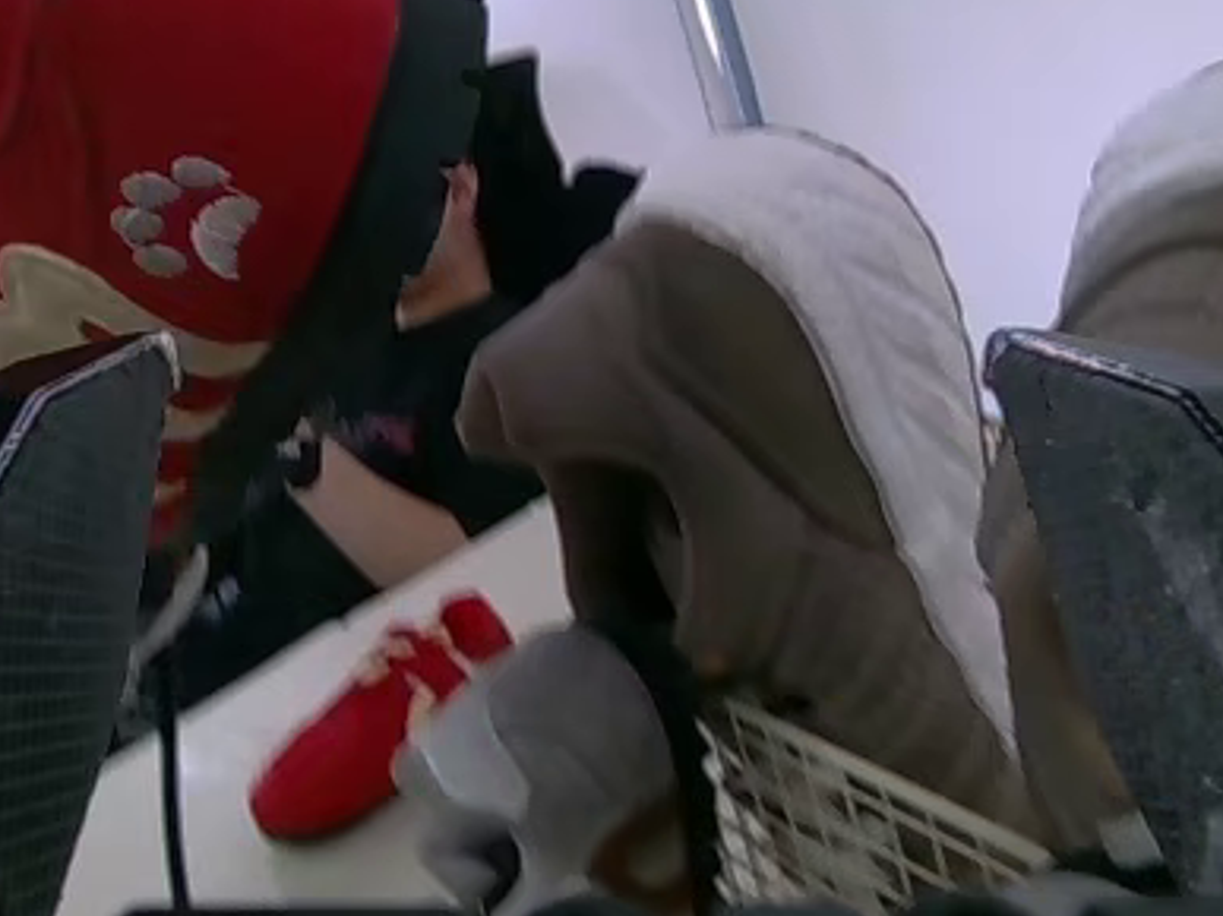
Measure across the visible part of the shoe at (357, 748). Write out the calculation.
Physical size ≈ 16.2 cm
Edge pixels: (276, 839), (488, 605)
Size in the image = sqrt((488 - 276)^2 + (839 - 605)^2) = 316 px
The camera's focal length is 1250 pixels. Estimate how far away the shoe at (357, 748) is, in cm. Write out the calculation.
Depth = focal length * physical size / size in the image = 1250 * 16.2 / 316 = 64.1 cm
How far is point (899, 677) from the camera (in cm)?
29.7
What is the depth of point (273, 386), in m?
0.204
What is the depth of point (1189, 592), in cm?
7.5
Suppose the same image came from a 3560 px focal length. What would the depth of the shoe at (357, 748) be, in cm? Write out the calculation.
Depth = focal length * physical size / size in the image = 3560 * 16.2 / 316 = 182.5 cm
